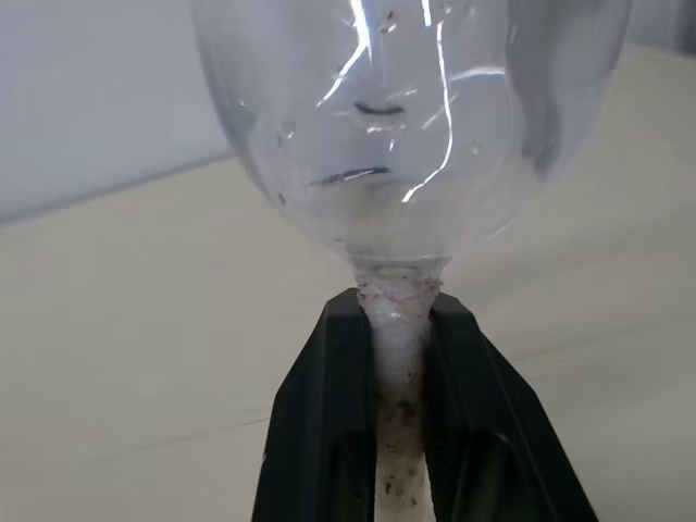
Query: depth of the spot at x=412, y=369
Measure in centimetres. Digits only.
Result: 7.4
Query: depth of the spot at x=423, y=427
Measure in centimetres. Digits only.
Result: 7.6
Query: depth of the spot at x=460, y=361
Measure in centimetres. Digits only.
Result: 6.7
